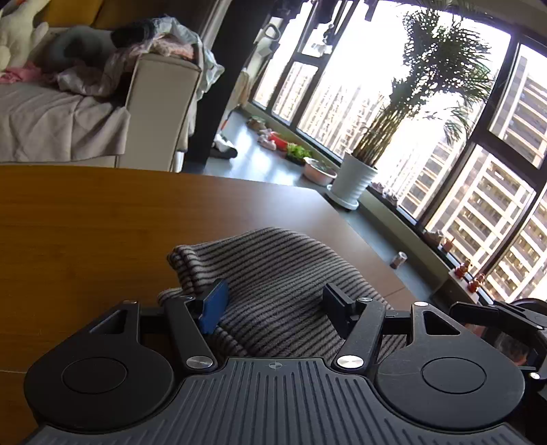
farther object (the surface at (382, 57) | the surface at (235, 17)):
surface at (382, 57)
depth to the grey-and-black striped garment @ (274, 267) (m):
0.16
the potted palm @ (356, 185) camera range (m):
1.95
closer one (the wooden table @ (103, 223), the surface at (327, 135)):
wooden table @ (103, 223)
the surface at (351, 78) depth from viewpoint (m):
2.35
